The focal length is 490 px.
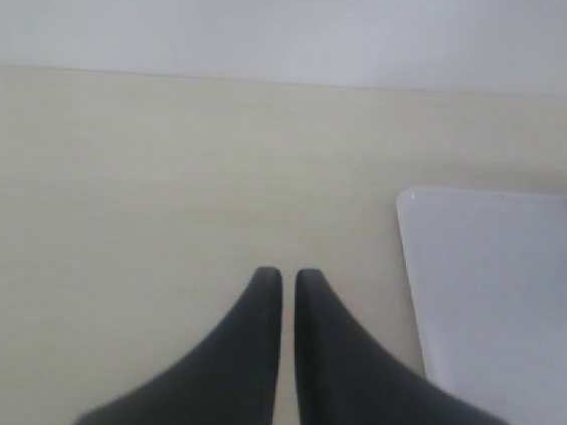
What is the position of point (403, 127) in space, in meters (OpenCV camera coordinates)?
(0.144, -0.102, 0.585)

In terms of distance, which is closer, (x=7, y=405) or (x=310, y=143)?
(x=7, y=405)

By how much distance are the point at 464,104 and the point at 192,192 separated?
384 millimetres

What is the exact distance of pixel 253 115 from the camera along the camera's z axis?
0.61 meters

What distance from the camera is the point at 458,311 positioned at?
350 mm

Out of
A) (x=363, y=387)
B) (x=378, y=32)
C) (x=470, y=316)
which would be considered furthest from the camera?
(x=378, y=32)

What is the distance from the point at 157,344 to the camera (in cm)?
32.9

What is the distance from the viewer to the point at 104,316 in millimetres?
347

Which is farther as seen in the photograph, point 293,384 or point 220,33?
point 220,33

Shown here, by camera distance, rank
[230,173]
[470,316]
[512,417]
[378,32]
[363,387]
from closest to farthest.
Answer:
[363,387] → [512,417] → [470,316] → [230,173] → [378,32]

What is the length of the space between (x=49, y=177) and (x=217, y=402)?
480 mm

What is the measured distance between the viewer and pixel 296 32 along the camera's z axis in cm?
63.9

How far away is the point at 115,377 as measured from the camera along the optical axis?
309 millimetres

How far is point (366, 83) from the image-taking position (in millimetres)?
676

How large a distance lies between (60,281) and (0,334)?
5.2 cm

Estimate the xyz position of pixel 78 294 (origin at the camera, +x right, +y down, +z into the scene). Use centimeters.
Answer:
(-14.6, 5.9, 36.3)

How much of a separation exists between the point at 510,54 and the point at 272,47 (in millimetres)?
308

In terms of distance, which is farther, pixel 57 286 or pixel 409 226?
pixel 409 226

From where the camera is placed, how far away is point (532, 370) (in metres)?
0.31

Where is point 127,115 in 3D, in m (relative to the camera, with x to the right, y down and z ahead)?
(-0.189, -0.118, 0.600)

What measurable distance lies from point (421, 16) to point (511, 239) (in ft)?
1.08

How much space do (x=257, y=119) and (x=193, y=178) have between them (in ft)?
0.48

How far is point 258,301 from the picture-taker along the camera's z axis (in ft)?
0.32
